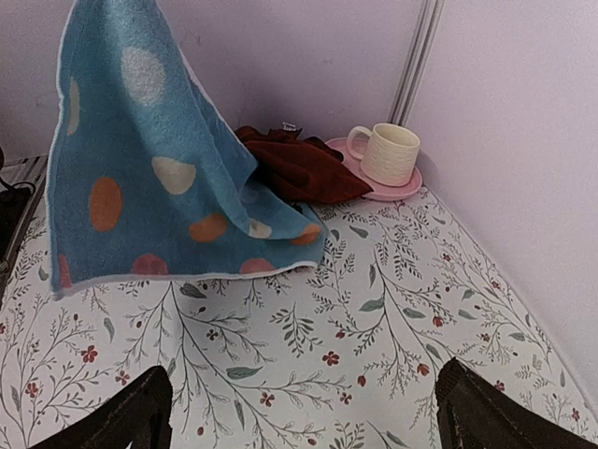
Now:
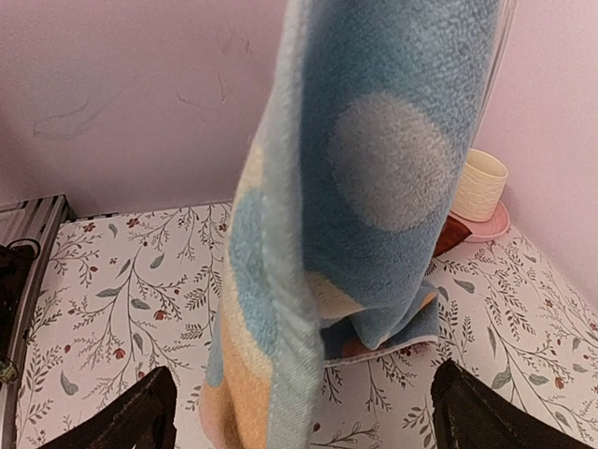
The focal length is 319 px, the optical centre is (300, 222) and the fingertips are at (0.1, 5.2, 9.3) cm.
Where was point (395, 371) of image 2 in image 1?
[274, 282]
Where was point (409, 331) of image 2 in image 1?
[295, 257]
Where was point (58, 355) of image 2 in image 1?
[39, 256]
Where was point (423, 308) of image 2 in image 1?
[306, 238]
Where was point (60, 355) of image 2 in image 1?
[41, 256]
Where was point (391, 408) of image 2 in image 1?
[264, 306]
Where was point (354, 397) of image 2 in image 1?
[236, 294]
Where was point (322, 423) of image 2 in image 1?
[208, 307]
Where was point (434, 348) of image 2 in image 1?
[312, 271]
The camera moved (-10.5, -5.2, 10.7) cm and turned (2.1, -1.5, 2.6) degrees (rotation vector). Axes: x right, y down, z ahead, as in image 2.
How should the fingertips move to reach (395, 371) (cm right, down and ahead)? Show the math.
Same point in image 1: (274, 282)
Lens distortion: too large to triangulate
Depth ≈ 26.2 cm
Right of the camera ≈ 8.7 cm
Down from the camera ≈ 13.7 cm
Offset = (right, down, depth) - fingertips = (8.7, 13.7, 26.2) - (0.1, 5.2, 9.3) = (8.6, 8.5, 16.9) cm
Would closing now pinch that exact spot? no
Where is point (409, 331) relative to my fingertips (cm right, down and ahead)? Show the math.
Same point in image 1: (295, 257)
Lens distortion: too large to triangulate
Depth ≈ 28.0 cm
Right of the camera ≈ 10.4 cm
Down from the camera ≈ 10.4 cm
Offset = (right, down, depth) - fingertips = (10.4, 10.4, 28.0) - (0.1, 5.2, 9.3) = (10.3, 5.2, 18.7) cm
Would closing now pinch that exact spot? no
